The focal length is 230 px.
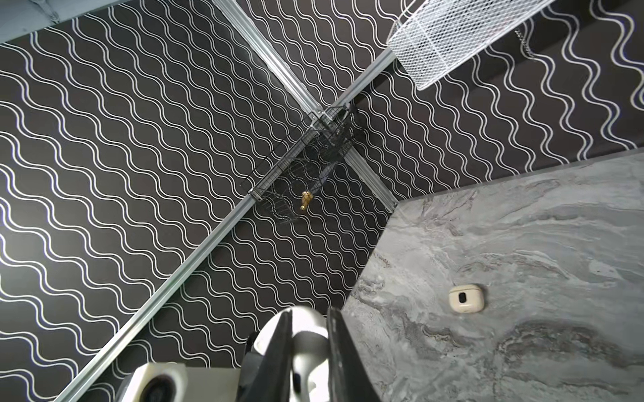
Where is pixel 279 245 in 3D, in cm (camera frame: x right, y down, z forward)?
(-9.0, 13.7, 65.4)

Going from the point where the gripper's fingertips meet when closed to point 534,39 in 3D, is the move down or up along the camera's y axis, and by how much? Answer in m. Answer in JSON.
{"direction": "up", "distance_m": 0.307}

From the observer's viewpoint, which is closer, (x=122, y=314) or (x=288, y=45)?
(x=122, y=314)

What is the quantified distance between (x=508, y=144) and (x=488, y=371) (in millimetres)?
449

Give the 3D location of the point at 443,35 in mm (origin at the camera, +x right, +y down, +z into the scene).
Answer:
(208, -234, 349)

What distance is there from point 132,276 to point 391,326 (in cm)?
56.6

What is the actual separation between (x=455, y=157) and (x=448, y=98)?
0.159 meters

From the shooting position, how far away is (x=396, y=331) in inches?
18.36

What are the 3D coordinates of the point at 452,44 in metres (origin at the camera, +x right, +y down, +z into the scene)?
(0.222, -0.220, 0.349)

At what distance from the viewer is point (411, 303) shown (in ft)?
1.598

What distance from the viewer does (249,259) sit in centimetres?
60.7

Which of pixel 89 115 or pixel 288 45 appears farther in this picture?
pixel 288 45

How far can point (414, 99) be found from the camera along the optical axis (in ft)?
1.922

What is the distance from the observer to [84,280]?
1.463 feet

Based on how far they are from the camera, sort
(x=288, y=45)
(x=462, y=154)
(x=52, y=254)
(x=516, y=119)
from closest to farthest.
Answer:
(x=52, y=254), (x=516, y=119), (x=462, y=154), (x=288, y=45)

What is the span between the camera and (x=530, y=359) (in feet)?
0.972

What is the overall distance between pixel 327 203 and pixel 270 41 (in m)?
0.532

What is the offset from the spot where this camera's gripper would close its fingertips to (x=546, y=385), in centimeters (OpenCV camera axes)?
(28.8, 16.6, 17.8)

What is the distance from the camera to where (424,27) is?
371 millimetres

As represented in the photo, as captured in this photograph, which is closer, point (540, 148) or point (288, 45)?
point (540, 148)

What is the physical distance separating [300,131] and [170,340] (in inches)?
24.99

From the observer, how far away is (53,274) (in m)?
0.427

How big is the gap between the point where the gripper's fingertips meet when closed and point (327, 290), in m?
0.650

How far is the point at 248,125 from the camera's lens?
67.5 centimetres

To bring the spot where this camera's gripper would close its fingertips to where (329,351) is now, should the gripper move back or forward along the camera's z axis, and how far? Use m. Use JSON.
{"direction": "back", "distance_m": 0.018}

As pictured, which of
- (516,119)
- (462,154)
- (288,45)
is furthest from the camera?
(288,45)

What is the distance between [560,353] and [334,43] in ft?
2.323
